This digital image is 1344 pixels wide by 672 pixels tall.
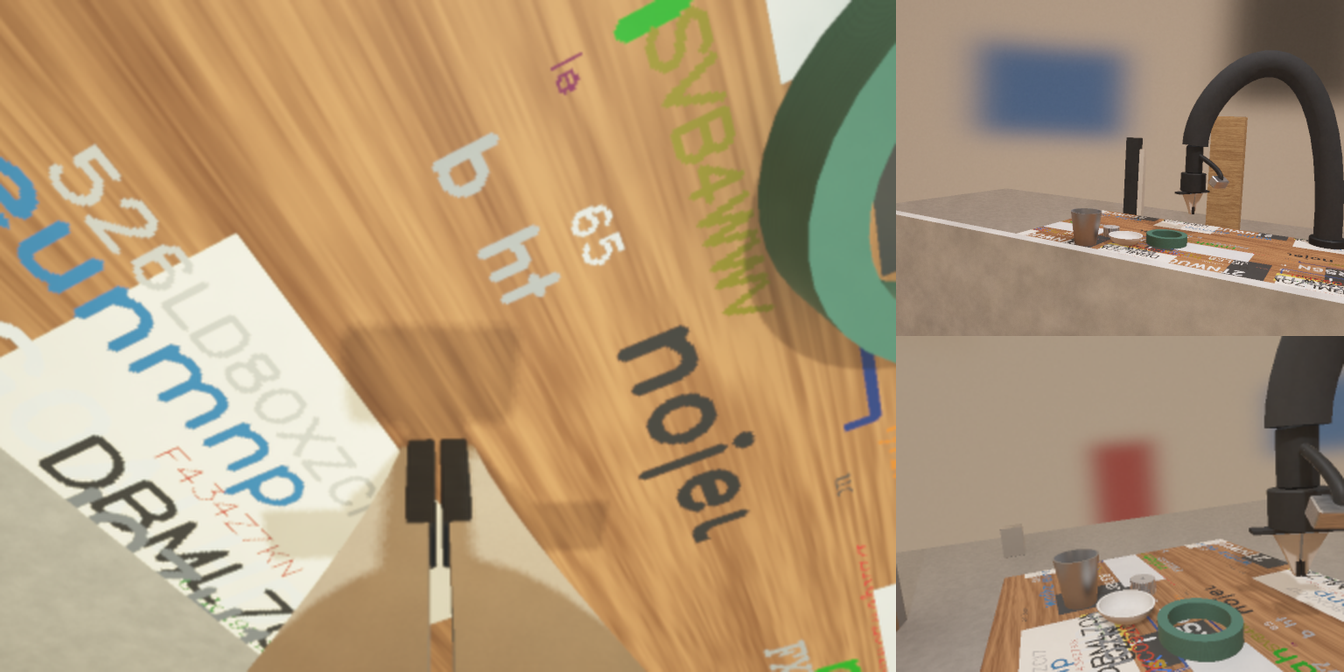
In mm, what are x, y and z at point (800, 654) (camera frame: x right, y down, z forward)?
(160, 144, 260)

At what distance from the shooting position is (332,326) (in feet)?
0.54

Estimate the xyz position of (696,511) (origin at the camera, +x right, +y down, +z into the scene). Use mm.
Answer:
(90, 63, 209)

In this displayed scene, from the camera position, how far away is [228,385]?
0.17m

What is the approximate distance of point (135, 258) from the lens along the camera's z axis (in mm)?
153

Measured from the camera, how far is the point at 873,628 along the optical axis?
0.25m

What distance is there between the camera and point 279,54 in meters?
0.13

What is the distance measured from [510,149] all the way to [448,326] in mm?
51

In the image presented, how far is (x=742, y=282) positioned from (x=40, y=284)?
0.19 metres

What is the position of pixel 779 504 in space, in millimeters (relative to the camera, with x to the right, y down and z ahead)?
(120, 61, 208)

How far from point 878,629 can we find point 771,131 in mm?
239

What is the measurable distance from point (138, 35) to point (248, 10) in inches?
0.97

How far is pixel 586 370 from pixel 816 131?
0.275ft

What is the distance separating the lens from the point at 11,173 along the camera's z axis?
0.463 feet

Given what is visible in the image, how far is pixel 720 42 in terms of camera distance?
0.13 meters

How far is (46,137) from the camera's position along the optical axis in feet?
0.45

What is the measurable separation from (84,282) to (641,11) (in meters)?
0.15

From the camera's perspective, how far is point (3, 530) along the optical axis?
4.231 feet
